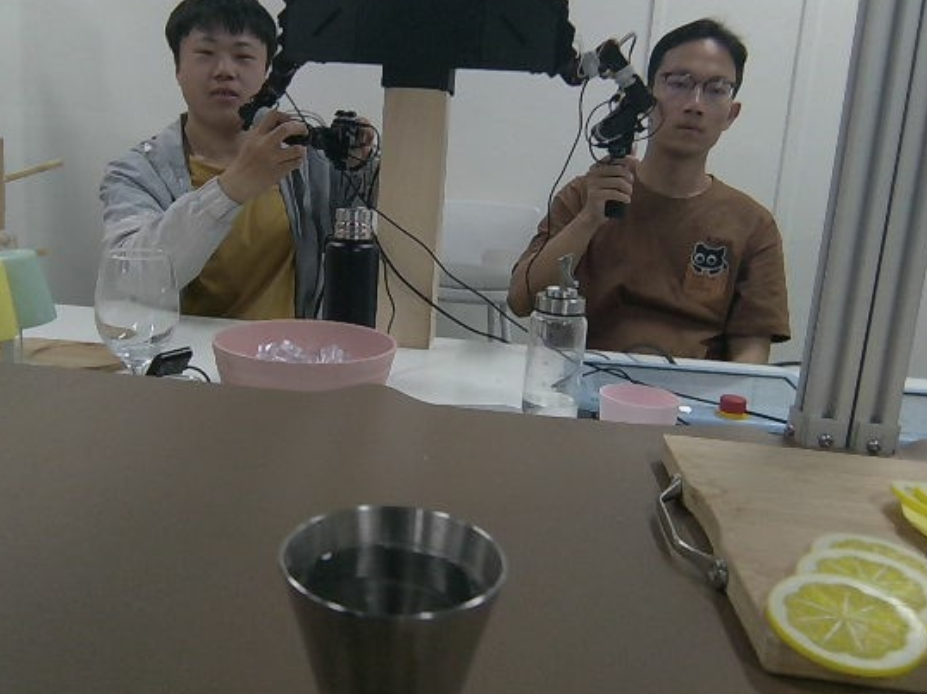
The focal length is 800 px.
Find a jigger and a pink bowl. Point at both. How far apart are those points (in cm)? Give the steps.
Jigger: at (393, 586), depth ≈ 18.7 cm
Pink bowl: at (233, 359), depth ≈ 78.0 cm
Gap across the image ≈ 15.9 cm
Depth gap = 78.0 - 18.7 = 59.3 cm
Straight-line distance = √(gap across the image² + depth gap²) = √(15.9² + 59.3²) = 61.4 cm
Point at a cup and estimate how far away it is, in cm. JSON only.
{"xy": [624, 402], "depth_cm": 74.8}
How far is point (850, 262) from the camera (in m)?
0.55
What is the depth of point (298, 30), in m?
1.19
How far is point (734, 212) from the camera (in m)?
1.53
